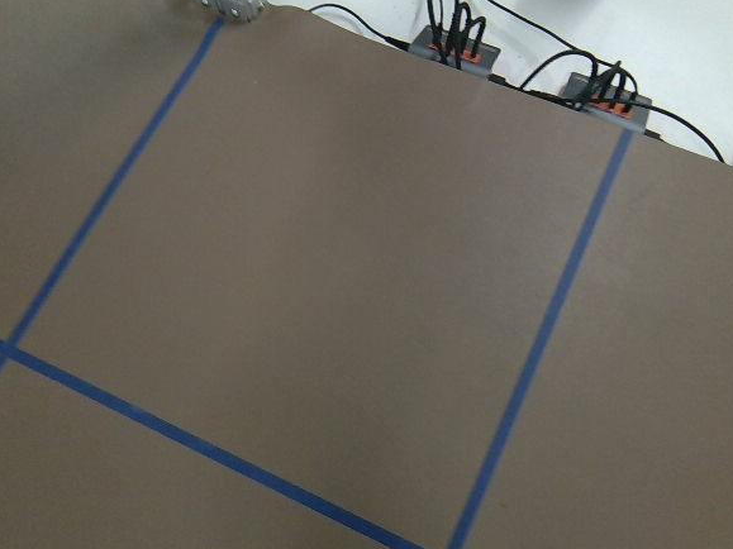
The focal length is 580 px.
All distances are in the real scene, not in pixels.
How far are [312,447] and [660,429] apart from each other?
0.875 feet

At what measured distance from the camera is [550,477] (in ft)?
1.439

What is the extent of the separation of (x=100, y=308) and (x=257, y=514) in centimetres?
22.2

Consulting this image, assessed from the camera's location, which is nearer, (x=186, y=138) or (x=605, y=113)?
(x=186, y=138)

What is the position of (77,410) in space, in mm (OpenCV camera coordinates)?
(-236, 112, 477)

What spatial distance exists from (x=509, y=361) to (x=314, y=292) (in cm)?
17.0

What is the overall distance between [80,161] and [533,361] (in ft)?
1.481

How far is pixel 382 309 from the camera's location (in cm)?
48.9

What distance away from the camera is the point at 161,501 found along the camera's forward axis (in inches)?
17.71

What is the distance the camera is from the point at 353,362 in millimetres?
476

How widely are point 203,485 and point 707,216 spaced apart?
469 mm

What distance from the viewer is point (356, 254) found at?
1.659ft

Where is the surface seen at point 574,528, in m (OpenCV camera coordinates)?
(0.151, 0.185, 0.426)

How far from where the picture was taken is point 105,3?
61.7cm

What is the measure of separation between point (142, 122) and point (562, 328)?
43.1 centimetres

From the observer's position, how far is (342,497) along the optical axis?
1.453ft

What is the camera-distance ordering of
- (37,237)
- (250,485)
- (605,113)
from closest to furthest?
1. (250,485)
2. (37,237)
3. (605,113)

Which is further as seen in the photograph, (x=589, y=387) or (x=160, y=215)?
(x=160, y=215)

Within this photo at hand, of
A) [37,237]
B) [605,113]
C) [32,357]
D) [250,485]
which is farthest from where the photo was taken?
[605,113]

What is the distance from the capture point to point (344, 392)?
18.43 inches

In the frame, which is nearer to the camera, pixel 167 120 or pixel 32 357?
pixel 32 357

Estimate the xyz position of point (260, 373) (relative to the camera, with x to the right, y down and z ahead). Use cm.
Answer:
(-8.7, 8.1, 47.7)

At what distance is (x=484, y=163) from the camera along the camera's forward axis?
0.526 metres
